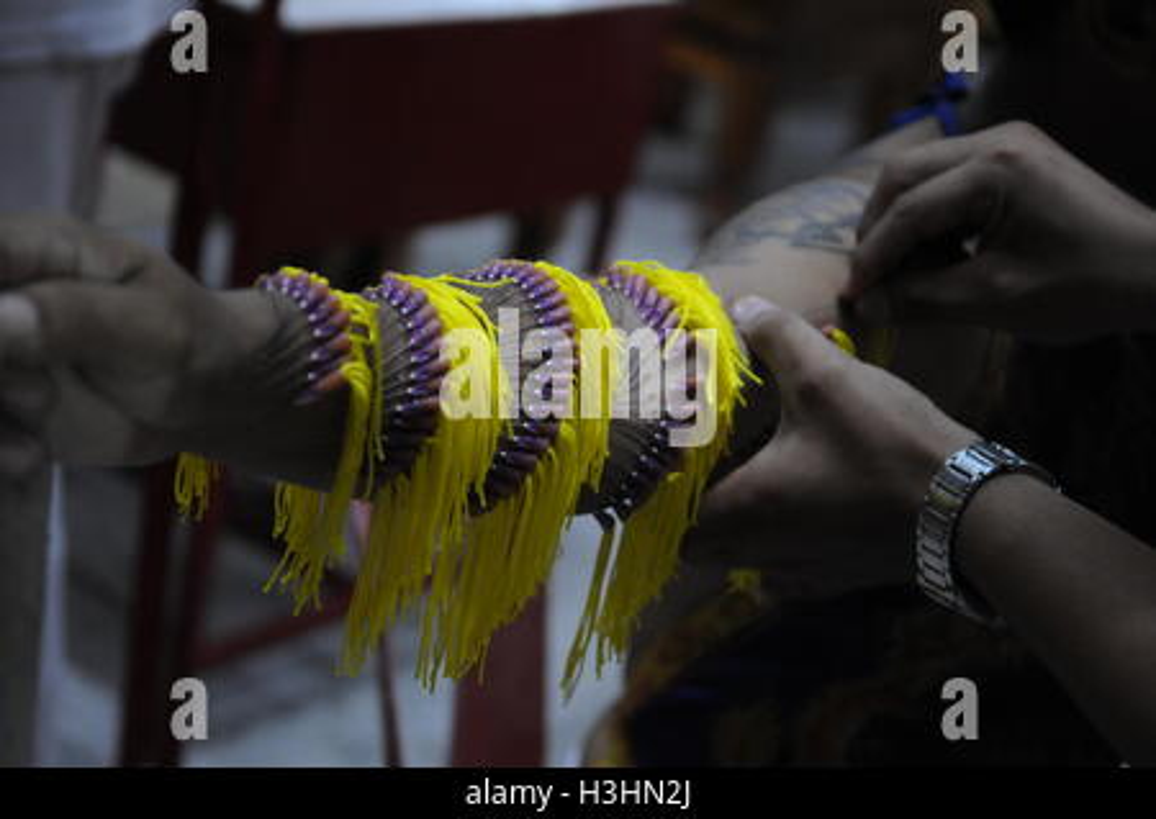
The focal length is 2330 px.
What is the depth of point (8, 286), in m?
0.764
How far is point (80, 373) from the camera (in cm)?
77.2
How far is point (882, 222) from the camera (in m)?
0.991
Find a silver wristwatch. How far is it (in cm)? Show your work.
Location: (949, 514)
Edges: (936, 602), (985, 442)
Size in the image = √((985 - 936)² + (602 - 442)²) = 167 px
Physical size ≈ 6.3 cm
Depth = focal length · physical size / size in the image = 2330 · 6.3 / 167 = 87.9 cm
